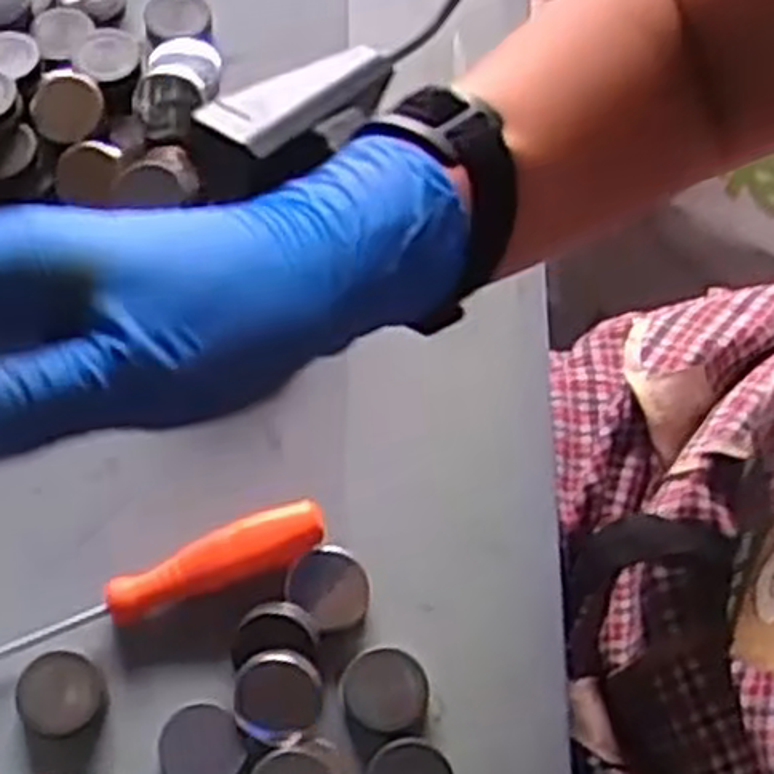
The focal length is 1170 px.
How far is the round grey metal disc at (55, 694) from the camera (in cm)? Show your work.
Endpoints: (14, 694), (107, 694)
Real span ≈ 3.5 cm
Span in the image = 107 - 14 = 93 px
Depth = focal length × real span / span in the image = 1170 × 3.5 / 93 = 44.0 cm
